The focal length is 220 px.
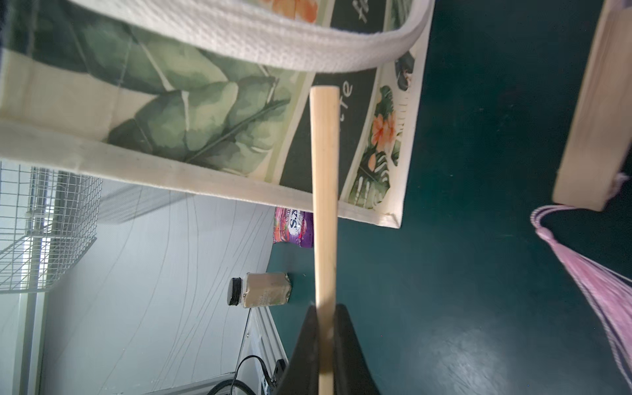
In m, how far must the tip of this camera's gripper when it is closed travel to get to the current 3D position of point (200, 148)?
0.106

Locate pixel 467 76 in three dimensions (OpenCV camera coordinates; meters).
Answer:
(0.135, -0.099, 0.198)

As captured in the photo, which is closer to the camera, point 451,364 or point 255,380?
point 451,364

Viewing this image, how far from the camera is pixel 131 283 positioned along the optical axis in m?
0.472

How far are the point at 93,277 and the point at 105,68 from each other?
535mm

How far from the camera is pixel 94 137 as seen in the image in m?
0.100

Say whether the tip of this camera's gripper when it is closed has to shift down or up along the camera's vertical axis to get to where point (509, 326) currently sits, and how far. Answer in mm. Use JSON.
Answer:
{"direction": "down", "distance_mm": 32}

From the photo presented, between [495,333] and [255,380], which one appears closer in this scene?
[495,333]

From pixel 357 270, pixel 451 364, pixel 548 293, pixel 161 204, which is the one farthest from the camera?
pixel 161 204

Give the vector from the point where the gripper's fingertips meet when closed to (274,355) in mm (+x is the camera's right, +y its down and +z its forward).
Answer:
(-83, 235, 328)

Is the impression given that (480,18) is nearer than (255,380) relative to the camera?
Yes

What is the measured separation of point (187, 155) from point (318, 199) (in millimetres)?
93

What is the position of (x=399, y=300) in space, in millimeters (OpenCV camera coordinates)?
(81, 97, 219)

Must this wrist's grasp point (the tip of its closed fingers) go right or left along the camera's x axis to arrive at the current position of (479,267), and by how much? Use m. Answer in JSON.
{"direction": "right", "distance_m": 0.122}

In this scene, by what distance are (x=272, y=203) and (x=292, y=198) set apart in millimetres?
15

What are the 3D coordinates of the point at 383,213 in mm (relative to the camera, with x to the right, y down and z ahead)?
(70, 18, 234)

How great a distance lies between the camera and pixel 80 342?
18.31 inches

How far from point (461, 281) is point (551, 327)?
5.2 centimetres

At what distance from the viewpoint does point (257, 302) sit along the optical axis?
1.258 feet

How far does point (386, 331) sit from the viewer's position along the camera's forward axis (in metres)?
0.226

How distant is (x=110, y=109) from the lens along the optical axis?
0.103m

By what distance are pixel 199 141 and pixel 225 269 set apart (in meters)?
0.496

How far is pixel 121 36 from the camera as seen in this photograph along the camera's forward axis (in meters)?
0.101

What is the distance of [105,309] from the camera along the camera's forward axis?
1.531 feet

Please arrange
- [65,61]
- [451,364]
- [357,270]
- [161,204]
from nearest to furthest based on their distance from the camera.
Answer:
[65,61] < [451,364] < [357,270] < [161,204]

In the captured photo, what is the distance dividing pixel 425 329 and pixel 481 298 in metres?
0.056

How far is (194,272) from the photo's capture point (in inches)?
20.52
